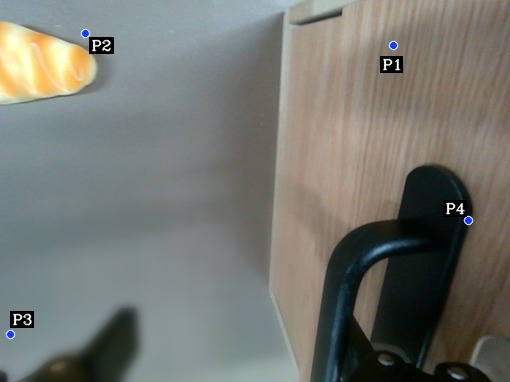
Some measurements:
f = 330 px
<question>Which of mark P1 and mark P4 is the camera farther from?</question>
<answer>mark P1</answer>
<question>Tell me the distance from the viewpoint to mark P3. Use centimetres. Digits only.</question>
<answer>39.5</answer>
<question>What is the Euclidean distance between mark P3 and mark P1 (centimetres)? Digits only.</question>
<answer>49.8</answer>
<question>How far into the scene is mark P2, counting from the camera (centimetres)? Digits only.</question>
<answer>29.3</answer>
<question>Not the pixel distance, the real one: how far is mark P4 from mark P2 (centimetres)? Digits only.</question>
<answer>32.7</answer>
